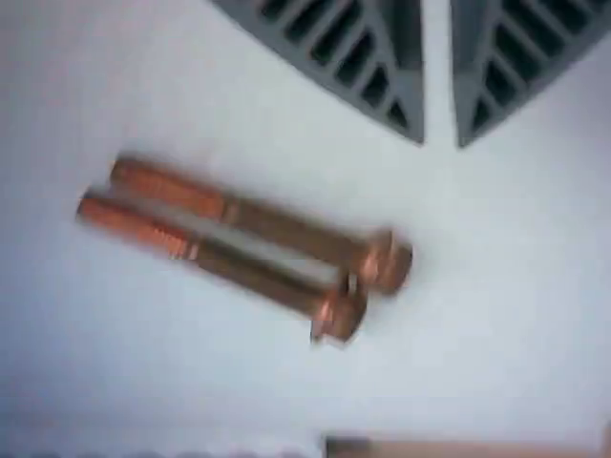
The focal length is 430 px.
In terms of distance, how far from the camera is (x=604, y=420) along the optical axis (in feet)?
0.584

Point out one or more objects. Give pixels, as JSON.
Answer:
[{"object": "bolts", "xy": [258, 271]}]
